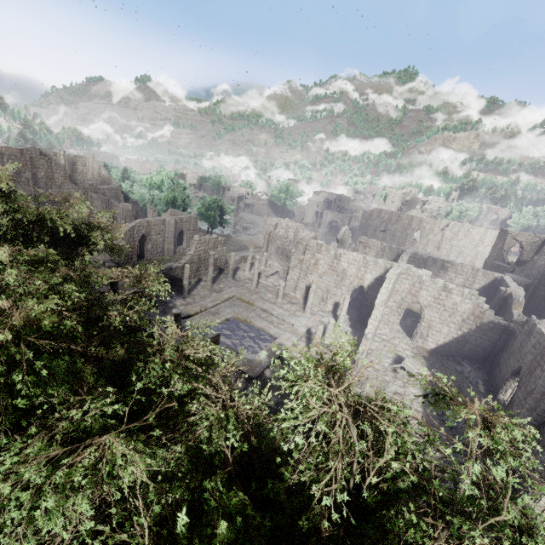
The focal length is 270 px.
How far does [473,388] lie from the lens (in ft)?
68.1

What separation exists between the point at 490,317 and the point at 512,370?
494 centimetres

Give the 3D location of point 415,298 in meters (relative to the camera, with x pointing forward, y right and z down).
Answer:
(25.02, 13.17, 2.38)

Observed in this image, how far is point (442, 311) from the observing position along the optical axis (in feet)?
79.2

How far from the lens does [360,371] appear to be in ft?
15.3

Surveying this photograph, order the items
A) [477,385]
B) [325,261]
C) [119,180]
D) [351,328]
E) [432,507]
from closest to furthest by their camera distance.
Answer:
1. [432,507]
2. [477,385]
3. [351,328]
4. [325,261]
5. [119,180]

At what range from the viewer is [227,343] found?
21.6 metres

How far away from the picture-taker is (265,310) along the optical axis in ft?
88.5

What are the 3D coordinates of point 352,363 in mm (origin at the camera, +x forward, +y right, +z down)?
(21688, 6405, 7218)

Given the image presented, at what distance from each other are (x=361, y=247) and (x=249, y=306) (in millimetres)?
17293

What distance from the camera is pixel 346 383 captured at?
4.41 metres

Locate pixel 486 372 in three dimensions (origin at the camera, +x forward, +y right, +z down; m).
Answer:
(21.98, 17.28, 8.07)

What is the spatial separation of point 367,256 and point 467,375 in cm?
1250

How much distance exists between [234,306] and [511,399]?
866 inches

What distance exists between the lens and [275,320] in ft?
86.2

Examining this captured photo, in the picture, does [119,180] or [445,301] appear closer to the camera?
[445,301]

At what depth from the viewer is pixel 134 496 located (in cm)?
534

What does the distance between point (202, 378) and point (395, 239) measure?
7238 cm

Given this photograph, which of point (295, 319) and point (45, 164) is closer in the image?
point (295, 319)

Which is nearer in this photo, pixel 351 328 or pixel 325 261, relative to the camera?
pixel 351 328

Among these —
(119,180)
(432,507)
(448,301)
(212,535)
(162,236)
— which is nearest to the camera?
(432,507)

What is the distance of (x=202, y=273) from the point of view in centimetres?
3203

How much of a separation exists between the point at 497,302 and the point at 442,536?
28.8 meters
